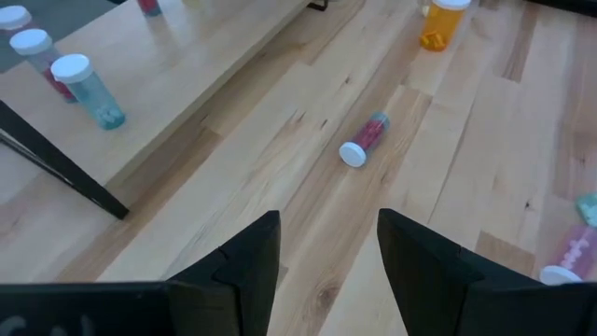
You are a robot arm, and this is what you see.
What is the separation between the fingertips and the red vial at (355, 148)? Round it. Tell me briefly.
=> That's about 19 cm.
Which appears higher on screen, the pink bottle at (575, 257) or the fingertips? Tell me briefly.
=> In the picture, the fingertips appear higher than the pink bottle at (575, 257).
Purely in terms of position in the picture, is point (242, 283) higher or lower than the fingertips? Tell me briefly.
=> Point (242, 283) is lower in the picture.
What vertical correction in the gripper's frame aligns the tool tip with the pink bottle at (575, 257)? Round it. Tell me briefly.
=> Move 10 cm down.
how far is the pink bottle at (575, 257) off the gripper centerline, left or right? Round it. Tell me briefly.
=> Probably 22 cm right.
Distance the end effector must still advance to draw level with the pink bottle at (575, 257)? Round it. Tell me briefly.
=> Roughly 12 cm.
